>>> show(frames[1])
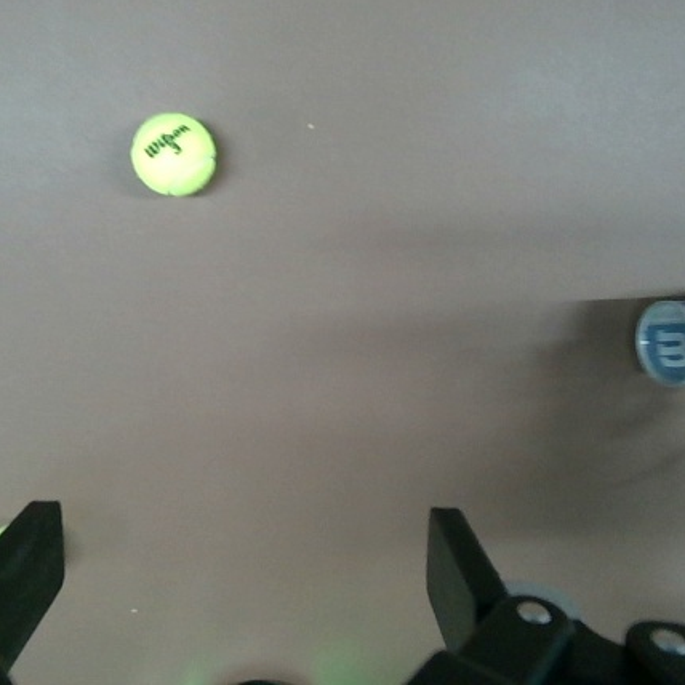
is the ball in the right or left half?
Left.
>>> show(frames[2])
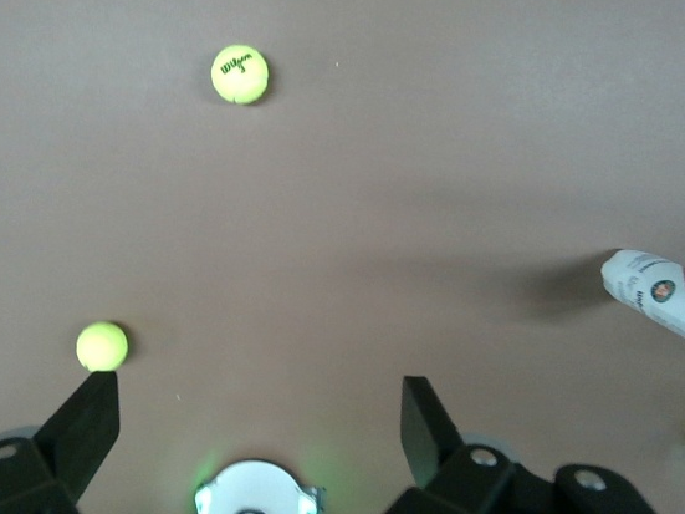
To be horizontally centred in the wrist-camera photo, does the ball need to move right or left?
Right.
